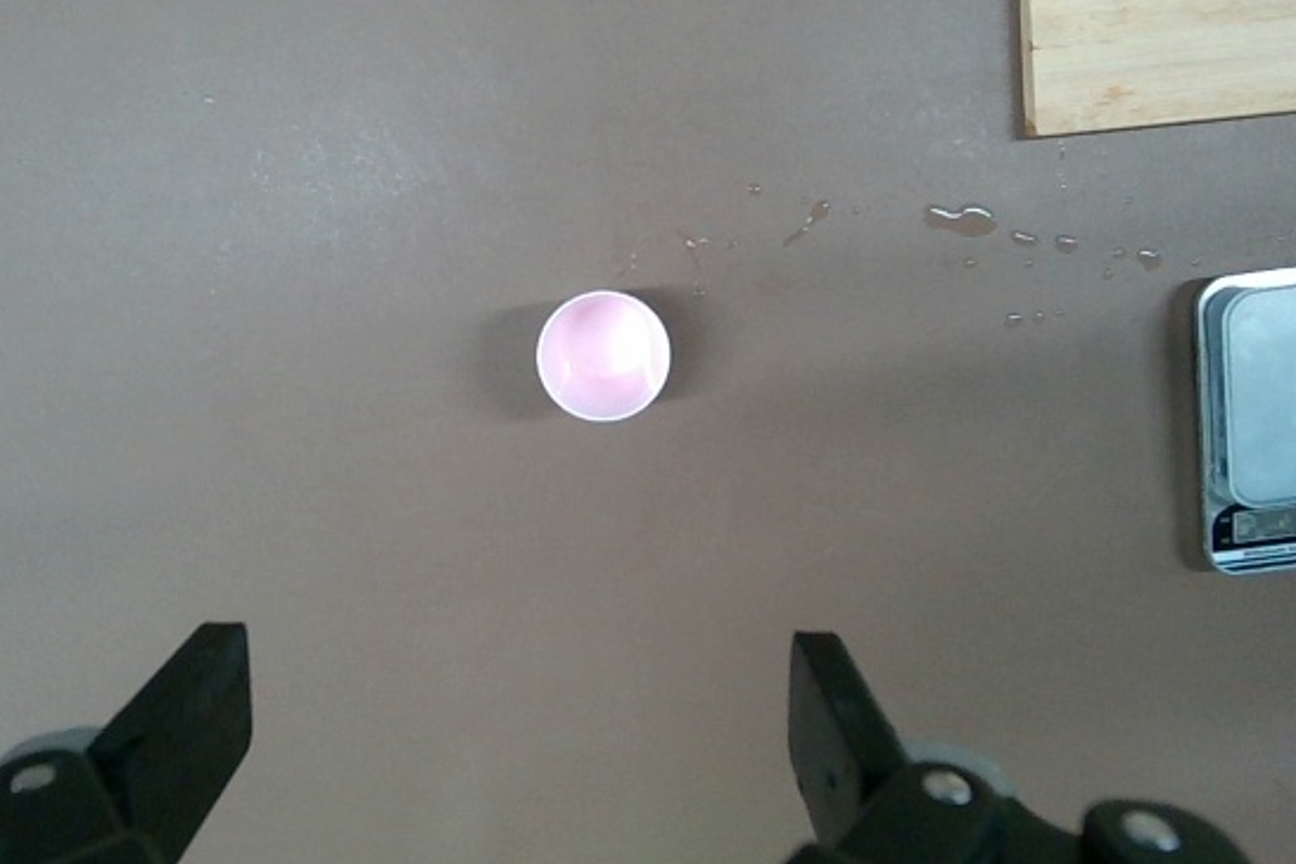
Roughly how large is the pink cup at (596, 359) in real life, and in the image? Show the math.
Real size ≈ 8.5 cm
Edges: (544, 386), (663, 326)
Size in the image = sqrt((663 - 544)^2 + (386 - 326)^2) = 133 px
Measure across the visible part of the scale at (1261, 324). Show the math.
Real size ≈ 20.3 cm
Edges: (1263, 271), (1263, 570)
Size in the image = 570 - 271 = 299 px
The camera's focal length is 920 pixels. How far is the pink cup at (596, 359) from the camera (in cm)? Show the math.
Depth = focal length * real size / size in the image = 920 * 8.5 / 133 = 58.8 cm
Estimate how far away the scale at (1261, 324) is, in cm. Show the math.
Depth = focal length * real size / size in the image = 920 * 20.3 / 299 = 62.5 cm
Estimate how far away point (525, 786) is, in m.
0.66
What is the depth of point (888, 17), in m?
0.58
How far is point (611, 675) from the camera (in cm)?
64.8
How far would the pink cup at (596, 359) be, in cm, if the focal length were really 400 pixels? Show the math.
Depth = focal length * real size / size in the image = 400 * 8.5 / 133 = 25.6 cm
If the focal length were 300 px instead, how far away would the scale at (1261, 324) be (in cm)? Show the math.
Depth = focal length * real size / size in the image = 300 * 20.3 / 299 = 20.4 cm
